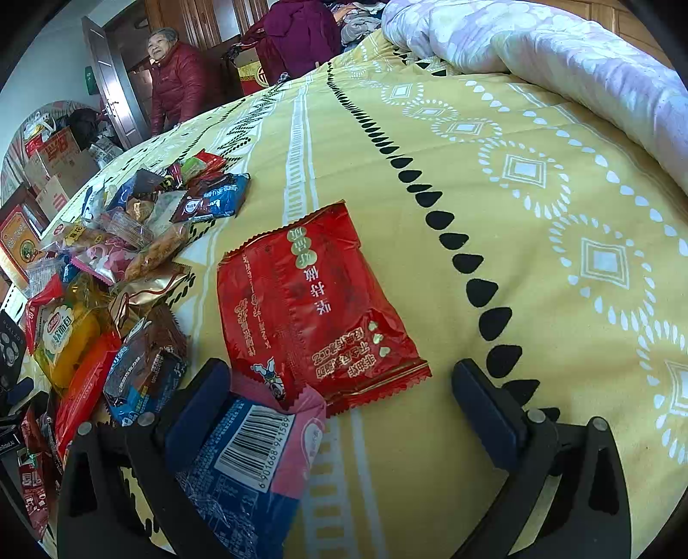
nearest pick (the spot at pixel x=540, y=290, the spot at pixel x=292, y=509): the spot at pixel x=292, y=509
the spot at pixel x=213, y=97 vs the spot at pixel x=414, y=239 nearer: the spot at pixel x=414, y=239
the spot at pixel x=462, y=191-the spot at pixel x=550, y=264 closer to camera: the spot at pixel x=550, y=264
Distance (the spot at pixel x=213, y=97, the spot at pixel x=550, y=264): 156.2 cm
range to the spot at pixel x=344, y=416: 9.2 cm
